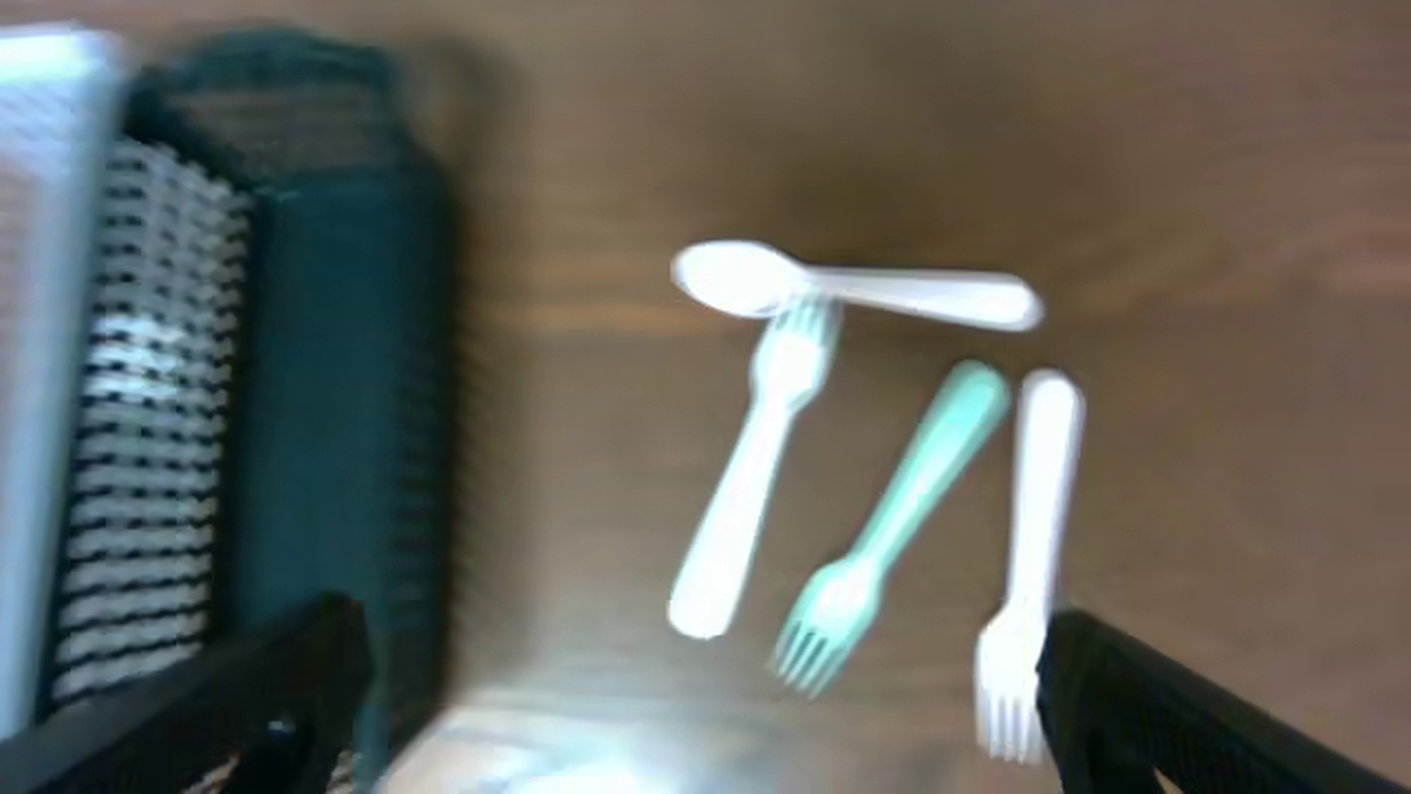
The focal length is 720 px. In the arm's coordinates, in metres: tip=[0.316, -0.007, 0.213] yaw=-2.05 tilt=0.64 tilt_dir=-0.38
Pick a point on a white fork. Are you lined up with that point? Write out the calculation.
White fork: pixel (1050, 400)
Spot straight below the gripper: (741, 582)
Error right in the image ≈ 0.138 m
Error up in the image ≈ 0.079 m
Image right, in the arm's axes = (cos(yaw), sin(yaw)) = (cos(-2.05), sin(-2.05)) = (-0.461, -0.887)
Image up, in the arm's axes = (-sin(yaw), cos(yaw)) = (0.887, -0.461)
Move = error right * image right + error up * image up = 0.138 * (-0.461, -0.887) + 0.079 * (0.887, -0.461) = (0.006, -0.159) m
New position = tip + move = (0.316, -0.007) + (0.006, -0.159) = (0.322, -0.166) m
Length of the move = sqrt(0.006^2 + (-0.159)^2) = 0.159 m
Lined up (within 0.02 m)? 0.159 >= 0.02, so no
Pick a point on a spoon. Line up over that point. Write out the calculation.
Spoon: pixel (737, 274)
Spot straight below the gripper: (741, 582)
Error right in the image ≈ -0.001 m
Error up in the image ≈ 0.140 m
Image right, in the arm's axes = (cos(yaw), sin(yaw)) = (cos(-2.05), sin(-2.05)) = (-0.461, -0.887)
Image up, in the arm's axes = (-sin(yaw), cos(yaw)) = (0.887, -0.461)
Move = error right * image right + error up * image up = -0.001 * (-0.461, -0.887) + 0.140 * (0.887, -0.461) = (0.125, -0.064) m
New position = tip + move = (0.316, -0.007) + (0.125, -0.064) = (0.441, -0.071) m
Length of the move = sqrt(0.125^2 + (-0.064)^2) = 0.140 m
Already lined up (within 0.02 m)? 0.140 >= 0.02, so no
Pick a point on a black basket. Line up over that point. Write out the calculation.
Black basket: pixel (272, 109)
Spot straight below the gripper: (741, 582)
Error right in the image ≈ -0.195 m
Error up in the image ≈ 0.195 m
Image right, in the arm's axes = (cos(yaw), sin(yaw)) = (cos(-2.05), sin(-2.05)) = (-0.461, -0.887)
Image up, in the arm's axes = (-sin(yaw), cos(yaw)) = (0.887, -0.461)
Move = error right * image right + error up * image up = -0.195 * (-0.461, -0.887) + 0.195 * (0.887, -0.461) = (0.263, 0.083) m
New position = tip + move = (0.316, -0.007) + (0.263, 0.083) = (0.579, 0.076) m
Length of the move = sqrt(0.263^2 + 0.083^2) = 0.276 m
Already lined up (within 0.02 m)? 0.276 >= 0.02, so no
